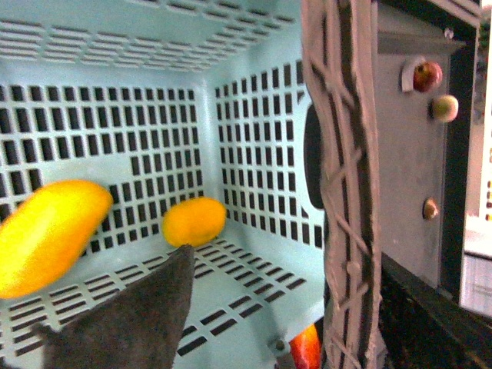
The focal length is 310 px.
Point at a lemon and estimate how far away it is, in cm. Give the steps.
Pixel: (194, 221)
Opposite edges: (165, 237), (224, 207)
Apparent size = sqrt((224 - 165)^2 + (237 - 207)^2) = 66 px
Physical size: about 8.4 cm
Distance = focal length * physical size / apparent size = 310 * 8.4 / 66 = 39.5 cm
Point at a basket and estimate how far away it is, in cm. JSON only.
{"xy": [254, 154], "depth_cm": 35.7}
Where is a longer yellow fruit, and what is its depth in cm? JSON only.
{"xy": [48, 234], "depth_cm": 25.5}
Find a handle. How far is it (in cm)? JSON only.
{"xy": [346, 193], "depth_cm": 7.7}
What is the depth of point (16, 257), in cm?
24.3
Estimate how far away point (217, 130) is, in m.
0.388
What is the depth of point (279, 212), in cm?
35.4
